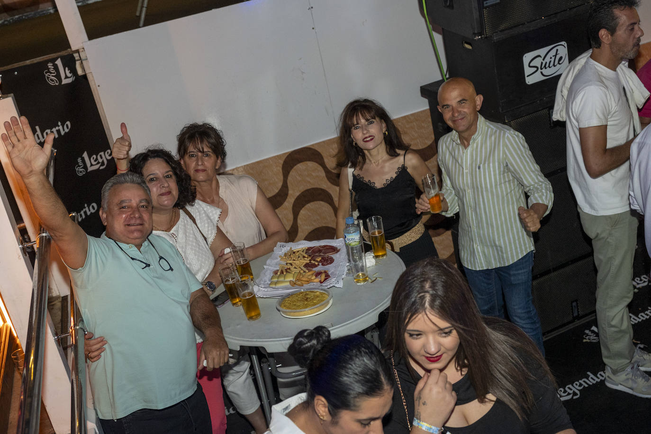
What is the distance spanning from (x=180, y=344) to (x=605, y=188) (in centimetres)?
232

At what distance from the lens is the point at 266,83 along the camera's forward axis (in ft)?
13.4

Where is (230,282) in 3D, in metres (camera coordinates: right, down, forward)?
(-0.46, 0.32, 2.78)

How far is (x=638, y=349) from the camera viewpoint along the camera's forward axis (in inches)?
138

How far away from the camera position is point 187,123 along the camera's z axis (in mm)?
3961

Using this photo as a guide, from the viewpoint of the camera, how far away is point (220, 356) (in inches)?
95.1

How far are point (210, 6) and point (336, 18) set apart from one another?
2.93 ft

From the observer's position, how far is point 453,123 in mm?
3053

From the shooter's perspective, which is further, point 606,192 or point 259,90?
point 259,90

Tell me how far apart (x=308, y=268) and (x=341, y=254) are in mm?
216

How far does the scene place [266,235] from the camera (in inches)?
143

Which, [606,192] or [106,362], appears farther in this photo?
[606,192]

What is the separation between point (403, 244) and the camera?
336 cm

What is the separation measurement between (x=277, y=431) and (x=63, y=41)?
19740 millimetres

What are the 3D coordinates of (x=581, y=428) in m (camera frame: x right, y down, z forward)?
(1.36, 1.12, 3.06)

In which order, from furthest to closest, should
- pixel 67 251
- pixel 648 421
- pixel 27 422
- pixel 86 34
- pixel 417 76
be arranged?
pixel 417 76, pixel 86 34, pixel 648 421, pixel 67 251, pixel 27 422

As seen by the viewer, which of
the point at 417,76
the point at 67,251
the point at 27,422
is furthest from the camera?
the point at 417,76

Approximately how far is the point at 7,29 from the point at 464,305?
24599mm

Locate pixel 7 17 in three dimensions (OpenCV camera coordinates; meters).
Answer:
(-12.10, -7.60, 21.89)

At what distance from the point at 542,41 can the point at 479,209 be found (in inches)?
44.5

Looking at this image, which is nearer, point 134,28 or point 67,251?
point 67,251

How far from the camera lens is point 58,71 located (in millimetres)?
3541

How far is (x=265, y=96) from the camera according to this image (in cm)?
410
